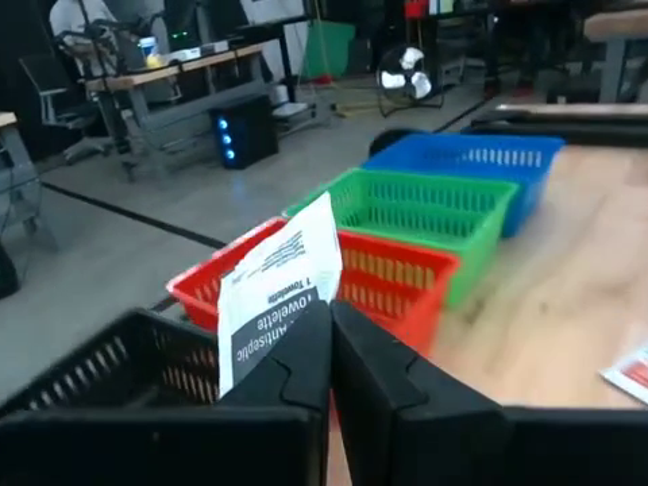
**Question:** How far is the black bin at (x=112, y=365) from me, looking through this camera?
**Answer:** 252 mm.

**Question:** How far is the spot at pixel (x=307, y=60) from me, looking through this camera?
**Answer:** 5339 mm.

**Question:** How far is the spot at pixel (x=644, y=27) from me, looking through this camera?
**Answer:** 1427 mm.

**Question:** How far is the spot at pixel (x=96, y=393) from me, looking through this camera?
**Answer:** 243 mm.

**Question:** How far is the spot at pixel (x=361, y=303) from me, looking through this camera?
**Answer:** 322 mm.

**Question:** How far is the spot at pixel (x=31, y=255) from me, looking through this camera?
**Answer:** 2712 mm.

